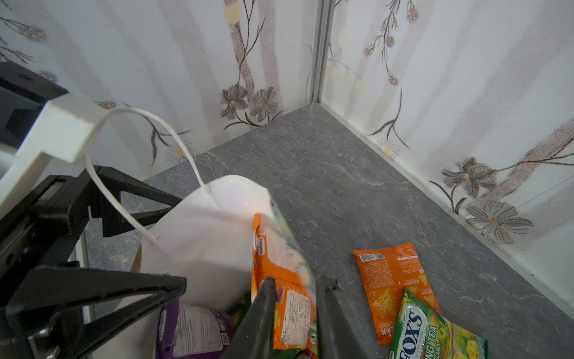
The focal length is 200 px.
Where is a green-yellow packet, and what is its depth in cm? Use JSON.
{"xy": [427, 337], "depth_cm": 32.7}
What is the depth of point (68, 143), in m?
0.111
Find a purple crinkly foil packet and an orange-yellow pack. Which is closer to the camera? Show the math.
Purple crinkly foil packet: pixel (194, 334), depth ≈ 20.3 cm
Orange-yellow pack: pixel (391, 268), depth ≈ 38.7 cm
Comparison: 20.3 < 38.7
Answer: purple crinkly foil packet
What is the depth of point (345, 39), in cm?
56.8
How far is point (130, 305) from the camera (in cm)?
14.1
